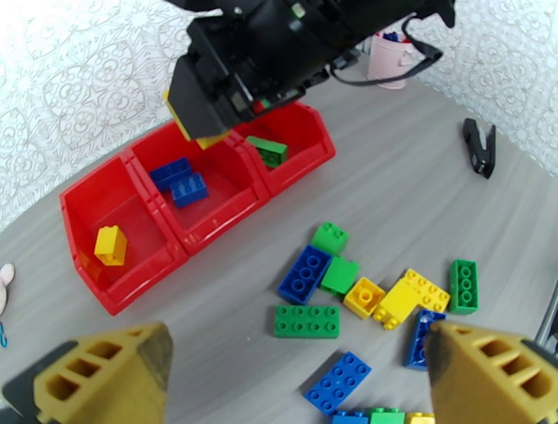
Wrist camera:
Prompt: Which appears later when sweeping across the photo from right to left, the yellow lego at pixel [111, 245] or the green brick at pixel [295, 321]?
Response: the yellow lego

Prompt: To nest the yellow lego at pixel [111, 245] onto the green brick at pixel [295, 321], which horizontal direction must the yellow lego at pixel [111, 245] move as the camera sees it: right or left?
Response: right

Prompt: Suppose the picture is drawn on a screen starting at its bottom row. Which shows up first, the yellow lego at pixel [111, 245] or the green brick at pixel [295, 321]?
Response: the green brick

